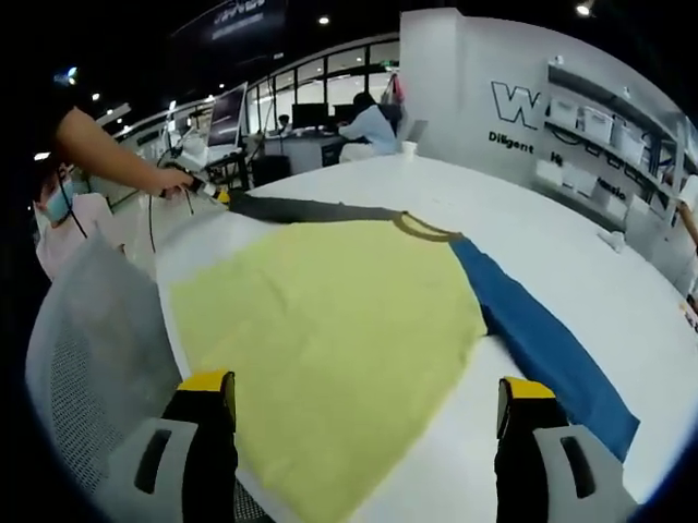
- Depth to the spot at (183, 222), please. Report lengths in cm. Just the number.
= 47.0
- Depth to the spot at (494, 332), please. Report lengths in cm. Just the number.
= 22.5
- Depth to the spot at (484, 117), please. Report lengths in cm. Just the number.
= 185.5
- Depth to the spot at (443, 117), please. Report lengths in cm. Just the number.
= 205.1
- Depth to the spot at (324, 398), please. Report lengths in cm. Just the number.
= 17.4
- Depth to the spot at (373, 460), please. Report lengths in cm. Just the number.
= 13.1
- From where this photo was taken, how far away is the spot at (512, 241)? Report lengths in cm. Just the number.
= 39.0
